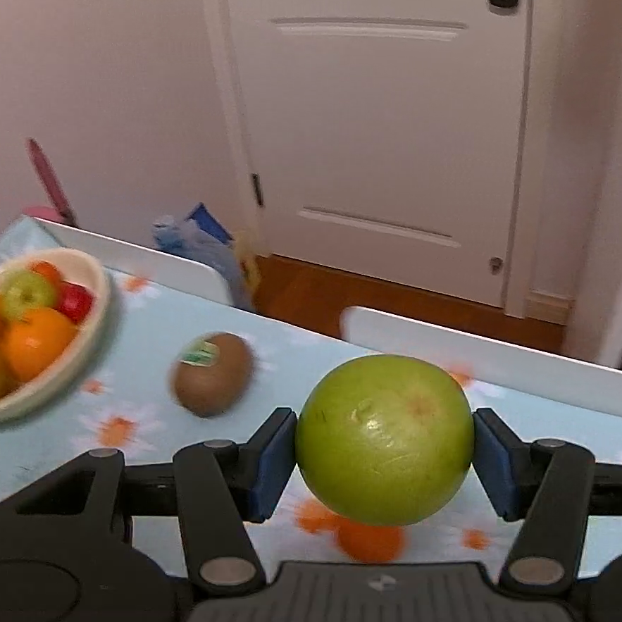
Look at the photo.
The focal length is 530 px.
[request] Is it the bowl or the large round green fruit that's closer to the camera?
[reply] It's the large round green fruit.
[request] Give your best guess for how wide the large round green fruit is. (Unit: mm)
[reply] 44mm or so.
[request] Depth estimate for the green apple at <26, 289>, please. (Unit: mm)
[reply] 366mm, roughly.
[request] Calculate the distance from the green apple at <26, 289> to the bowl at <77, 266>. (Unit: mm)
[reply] Estimated: 68mm.
